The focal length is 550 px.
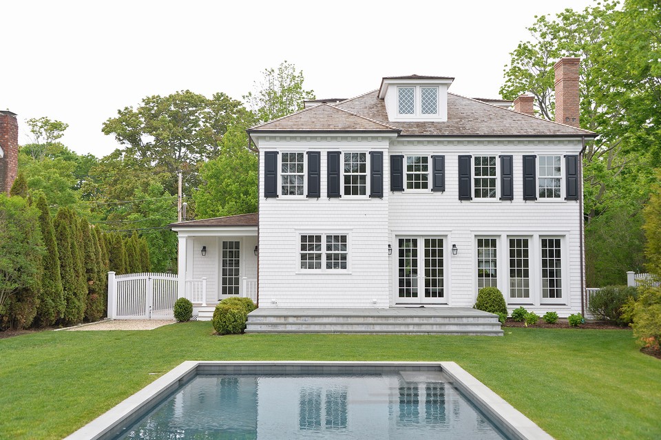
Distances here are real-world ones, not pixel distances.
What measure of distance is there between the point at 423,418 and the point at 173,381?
3.88 metres

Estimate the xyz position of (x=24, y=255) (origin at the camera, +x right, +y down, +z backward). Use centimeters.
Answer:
(-815, 95, -1452)

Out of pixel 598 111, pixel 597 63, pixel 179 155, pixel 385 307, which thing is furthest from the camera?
pixel 179 155

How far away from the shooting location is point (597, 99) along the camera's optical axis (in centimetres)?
1992

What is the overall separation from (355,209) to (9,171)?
14220 mm

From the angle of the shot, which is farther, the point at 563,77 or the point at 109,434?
the point at 563,77

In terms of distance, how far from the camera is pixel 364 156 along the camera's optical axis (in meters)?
16.7

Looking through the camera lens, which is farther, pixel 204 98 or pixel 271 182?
pixel 204 98

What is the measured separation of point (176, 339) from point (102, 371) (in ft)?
13.7

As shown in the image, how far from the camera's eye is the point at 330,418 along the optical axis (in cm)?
711

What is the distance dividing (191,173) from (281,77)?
11.2 m

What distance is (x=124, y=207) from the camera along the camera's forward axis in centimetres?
3569

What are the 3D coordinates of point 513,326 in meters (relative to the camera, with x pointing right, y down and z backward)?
(5.40, 3.12, -16.05)

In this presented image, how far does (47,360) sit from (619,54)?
744 inches

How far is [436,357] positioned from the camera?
1082 cm

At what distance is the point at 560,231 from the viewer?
17.1 meters

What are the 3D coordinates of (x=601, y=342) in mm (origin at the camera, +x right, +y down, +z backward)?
(6497, 2939, -13070)

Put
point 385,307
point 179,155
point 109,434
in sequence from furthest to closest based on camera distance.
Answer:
point 179,155, point 385,307, point 109,434

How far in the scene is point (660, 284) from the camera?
1246 centimetres

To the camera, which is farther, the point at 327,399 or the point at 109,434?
the point at 327,399

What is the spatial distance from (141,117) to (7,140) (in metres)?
18.5

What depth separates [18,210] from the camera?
14086 millimetres

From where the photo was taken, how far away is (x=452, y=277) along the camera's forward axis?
1712 centimetres
